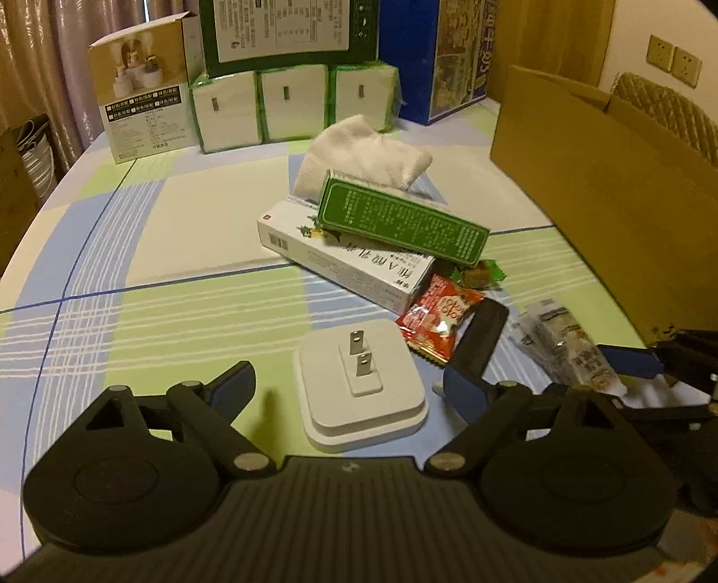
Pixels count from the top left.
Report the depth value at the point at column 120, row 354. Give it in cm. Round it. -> 19
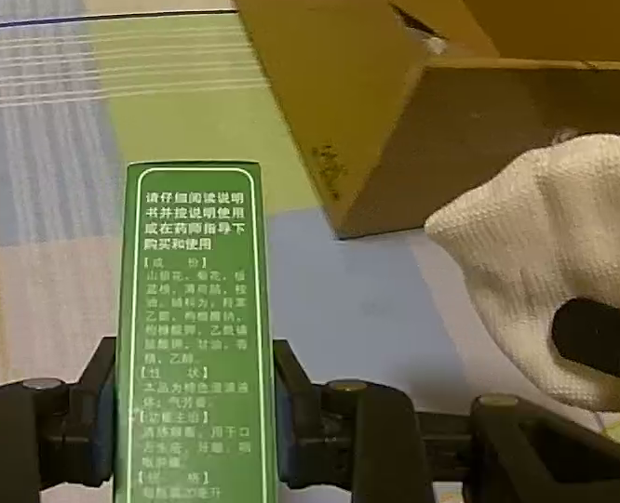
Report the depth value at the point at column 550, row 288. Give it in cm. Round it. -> 21
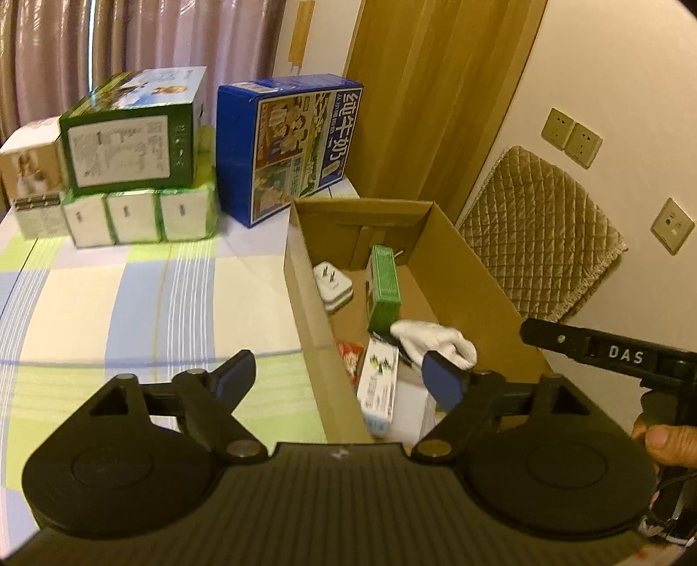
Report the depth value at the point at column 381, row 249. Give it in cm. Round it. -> 46
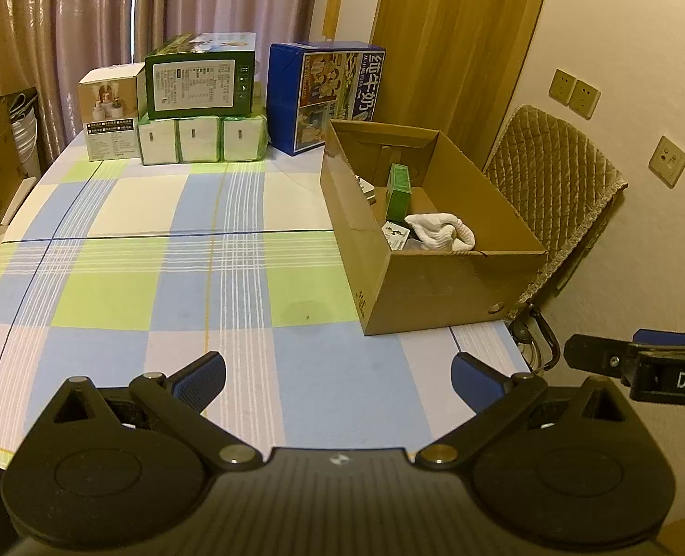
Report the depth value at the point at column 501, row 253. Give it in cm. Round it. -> 34
